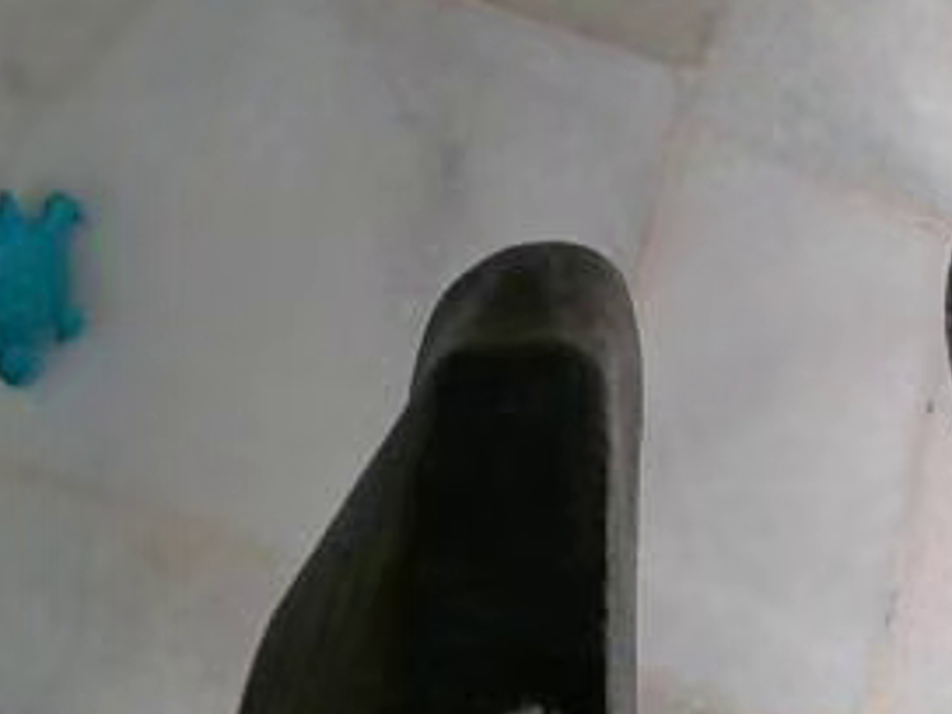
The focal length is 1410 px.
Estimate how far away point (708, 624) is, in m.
0.649
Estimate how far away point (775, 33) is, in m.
0.704
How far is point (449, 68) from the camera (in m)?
0.702
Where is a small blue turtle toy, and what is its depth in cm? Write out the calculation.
Location: (8, 274)
Opposite edges: (8, 190), (8, 383)
Span in the image = 383 − 190 = 193 px
Actual span ≈ 9.3 cm
Distance = focal length × actual span / span in the image = 1410 × 9.3 / 193 = 67.9 cm
